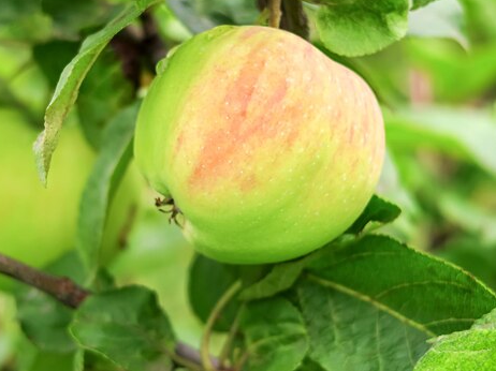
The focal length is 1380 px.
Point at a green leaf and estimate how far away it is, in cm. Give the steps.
Position in the image: (74, 84)
Edge pixels: (40, 176), (130, 4)
Span in pixels = √((130 − 40)² + (176 − 4)²) = 194 px
True span ≈ 5.6 cm
Depth = focal length × true span / span in pixels = 1380 × 5.6 / 194 = 39.8 cm
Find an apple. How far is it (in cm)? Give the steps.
Position in the image: (259, 144)
Edge pixels: (151, 84), (364, 204)
Span in pixels = √((364 − 151)² + (204 − 84)²) = 244 px
True span ≈ 7.2 cm
Depth = focal length × true span / span in pixels = 1380 × 7.2 / 244 = 40.7 cm
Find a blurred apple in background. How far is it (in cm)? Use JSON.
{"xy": [16, 194], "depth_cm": 51.7}
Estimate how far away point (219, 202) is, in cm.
40.4
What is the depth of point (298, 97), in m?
0.402
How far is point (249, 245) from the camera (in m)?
0.417
